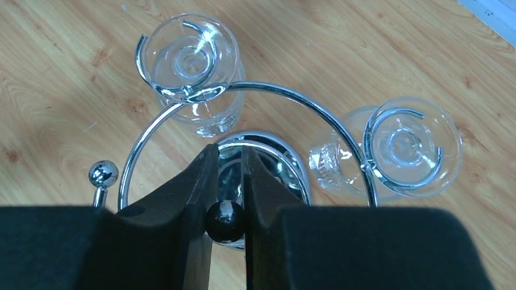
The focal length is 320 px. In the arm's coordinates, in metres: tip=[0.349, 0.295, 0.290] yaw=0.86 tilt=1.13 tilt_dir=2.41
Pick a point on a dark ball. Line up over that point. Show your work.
Dark ball: pixel (225, 213)
Going straight down, the gripper lands at: (233, 180)
Offset right in the picture ≈ 0.000 m
Offset up in the picture ≈ -0.025 m
Picture right, in the arm's axes = (cos(yaw), sin(yaw)) = (cos(0.86), sin(0.86)) = (0.652, 0.758)
Picture up, in the arm's axes = (-sin(yaw), cos(yaw)) = (-0.758, 0.652)
Move = offset right × picture right + offset up × picture up = 0.000 × (0.652, 0.758) + (-0.025) × (-0.758, 0.652) = (0.019, -0.016) m
New position = tip + move = (0.349, 0.295) + (0.019, -0.016) = (0.368, 0.279) m
Distance to move = √(0.019² + (-0.016)²) = 0.025 m
Already lined up (within 0.02 m)? 0.025 ≥ 0.02, so no
